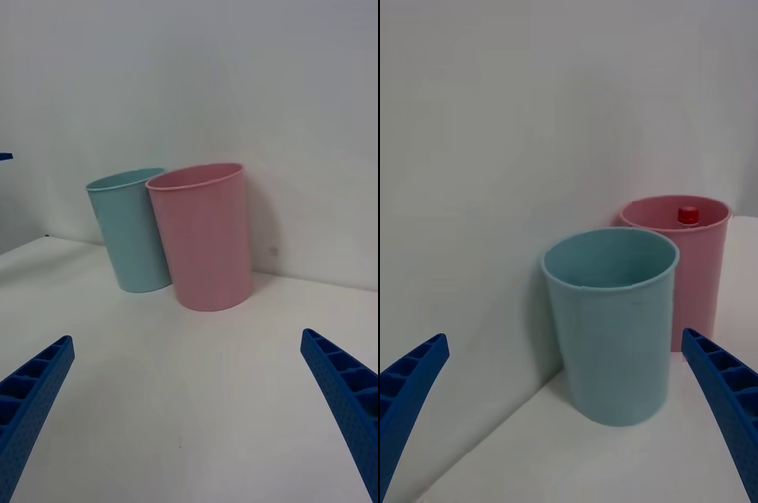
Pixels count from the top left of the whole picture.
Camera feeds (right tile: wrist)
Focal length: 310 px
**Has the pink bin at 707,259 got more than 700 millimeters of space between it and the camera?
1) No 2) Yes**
1

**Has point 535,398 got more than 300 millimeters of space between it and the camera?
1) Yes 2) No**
1

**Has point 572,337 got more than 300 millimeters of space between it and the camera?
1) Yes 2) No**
1

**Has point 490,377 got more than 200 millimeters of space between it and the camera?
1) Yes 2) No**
1

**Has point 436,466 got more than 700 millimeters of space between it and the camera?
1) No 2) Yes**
1

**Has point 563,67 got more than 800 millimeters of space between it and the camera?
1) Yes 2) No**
2

